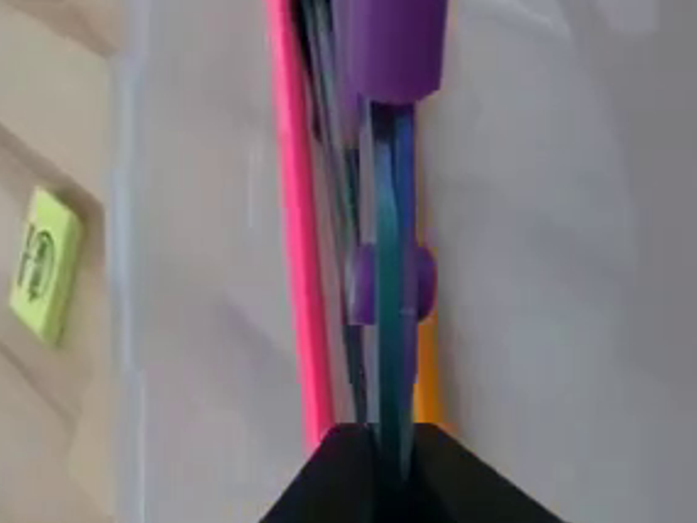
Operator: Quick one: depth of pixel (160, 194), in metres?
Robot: Approximately 0.213 m.
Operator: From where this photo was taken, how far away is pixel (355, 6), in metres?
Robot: Somewhere near 0.080 m.
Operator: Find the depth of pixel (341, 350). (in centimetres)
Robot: That's 17.7 cm.
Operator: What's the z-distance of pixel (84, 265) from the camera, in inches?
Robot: Estimated at 9.3 in.
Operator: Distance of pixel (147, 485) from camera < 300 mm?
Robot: Yes
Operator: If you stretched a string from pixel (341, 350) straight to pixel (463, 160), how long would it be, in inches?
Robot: approx 2.0 in
